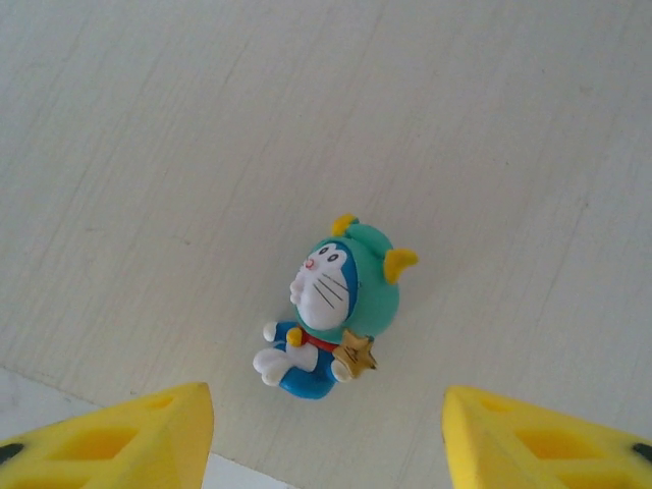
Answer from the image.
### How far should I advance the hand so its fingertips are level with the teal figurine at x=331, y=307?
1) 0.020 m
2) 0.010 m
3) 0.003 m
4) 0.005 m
1

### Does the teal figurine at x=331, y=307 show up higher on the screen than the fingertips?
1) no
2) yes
2

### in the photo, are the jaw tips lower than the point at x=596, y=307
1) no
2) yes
2

